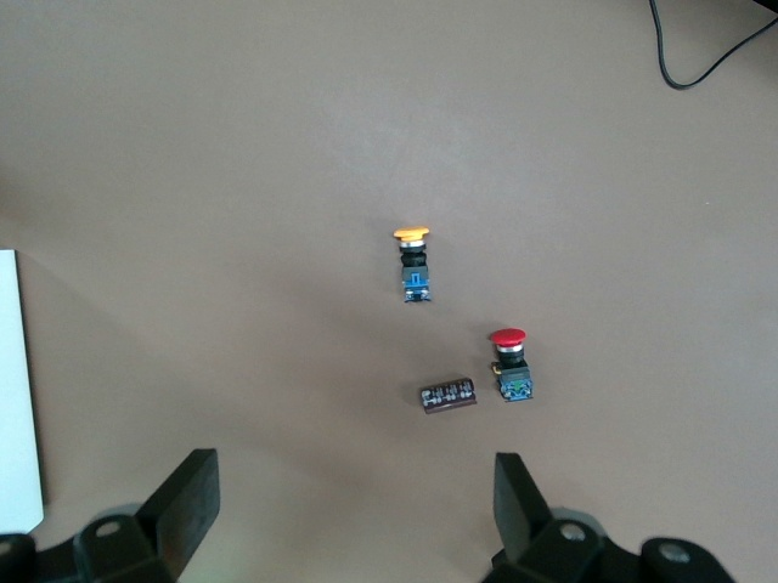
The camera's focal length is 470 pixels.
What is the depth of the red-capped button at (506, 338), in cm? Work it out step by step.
Physical size ≈ 3.6 cm
Edge pixels: (491, 338), (524, 338)
Size in pixels = 524 − 491 = 33 px
Distance = focal length × physical size / size in pixels = 470 × 3.6 / 33 = 51.3 cm
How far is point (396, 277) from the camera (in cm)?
54.7
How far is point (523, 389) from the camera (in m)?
0.531
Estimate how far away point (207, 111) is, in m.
0.528
